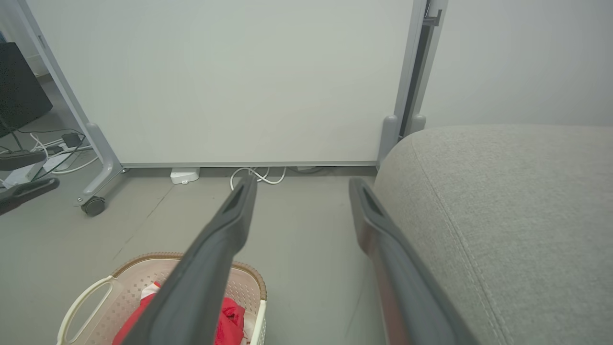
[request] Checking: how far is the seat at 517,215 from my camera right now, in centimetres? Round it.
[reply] Roughly 22 centimetres
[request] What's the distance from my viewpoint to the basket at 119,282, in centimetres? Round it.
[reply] Roughly 41 centimetres
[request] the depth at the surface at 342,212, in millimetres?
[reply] Roughly 710 millimetres
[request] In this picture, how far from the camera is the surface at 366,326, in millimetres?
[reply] Roughly 462 millimetres
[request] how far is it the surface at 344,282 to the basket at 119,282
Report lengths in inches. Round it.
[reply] Roughly 18 inches
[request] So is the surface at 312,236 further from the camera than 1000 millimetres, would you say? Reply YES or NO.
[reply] NO
